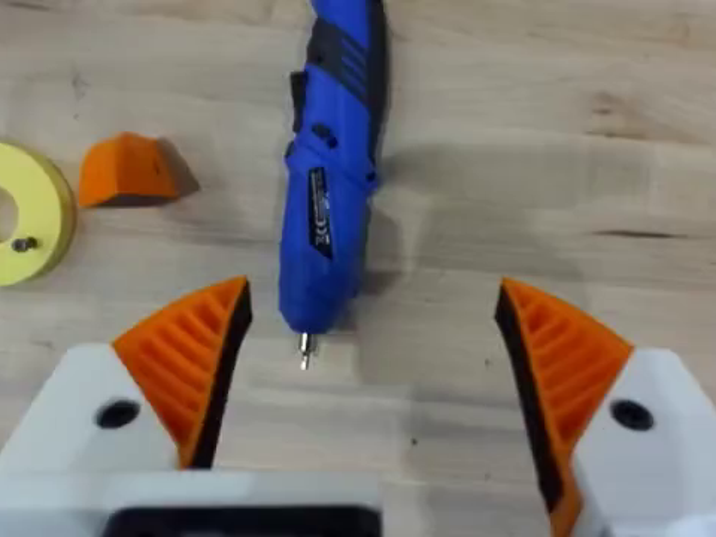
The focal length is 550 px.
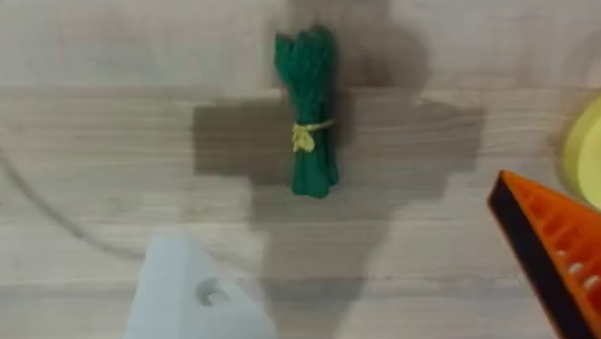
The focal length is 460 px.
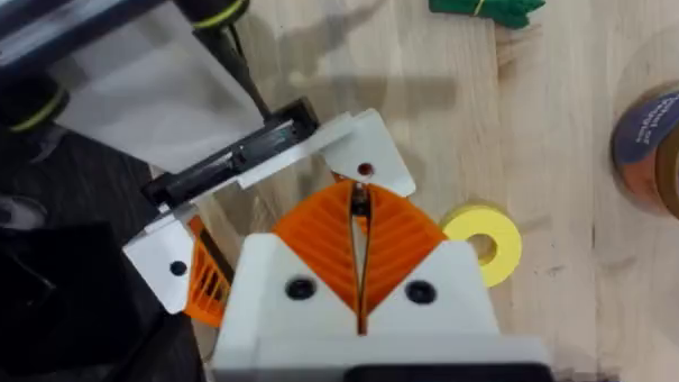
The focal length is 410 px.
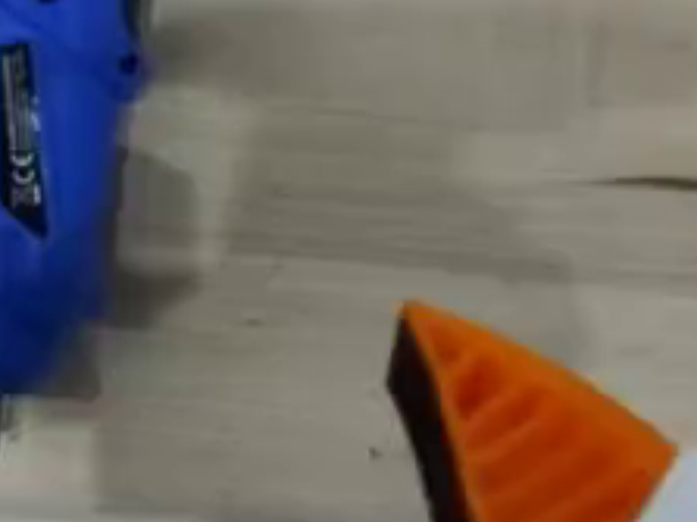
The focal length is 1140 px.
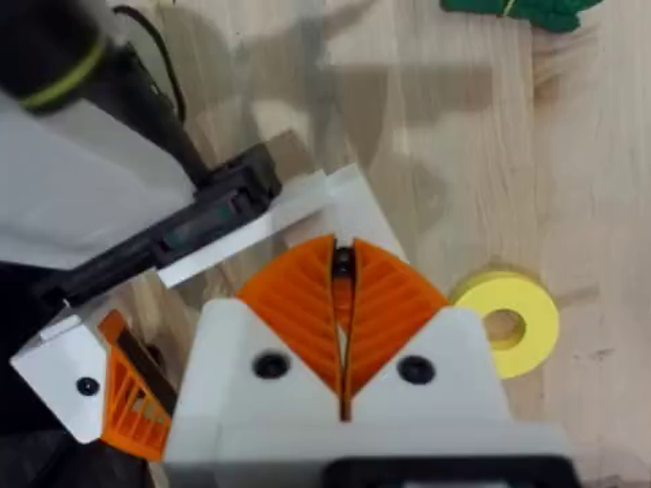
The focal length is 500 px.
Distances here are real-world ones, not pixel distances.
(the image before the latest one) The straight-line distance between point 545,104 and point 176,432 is 15.1 cm.
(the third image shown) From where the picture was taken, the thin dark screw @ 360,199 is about 18.3 cm away.
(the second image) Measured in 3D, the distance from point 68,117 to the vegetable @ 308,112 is 14.6 cm.
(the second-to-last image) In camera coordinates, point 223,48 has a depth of 34.5 cm.
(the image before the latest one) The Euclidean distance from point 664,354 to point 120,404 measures 17.0 cm.
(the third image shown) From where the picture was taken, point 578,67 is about 39.4 cm away.
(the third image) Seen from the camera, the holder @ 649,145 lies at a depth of 35.1 cm.
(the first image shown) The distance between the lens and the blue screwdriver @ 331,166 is 30.7 cm.
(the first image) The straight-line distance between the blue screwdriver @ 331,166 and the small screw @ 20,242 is 19.4 cm.
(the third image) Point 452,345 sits 10.9 cm from the camera.
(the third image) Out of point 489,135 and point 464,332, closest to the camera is point 464,332.
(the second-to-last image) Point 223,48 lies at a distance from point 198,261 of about 6.5 cm.
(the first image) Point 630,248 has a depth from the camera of 35.3 cm.
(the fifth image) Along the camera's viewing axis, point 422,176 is 37.1 cm out.
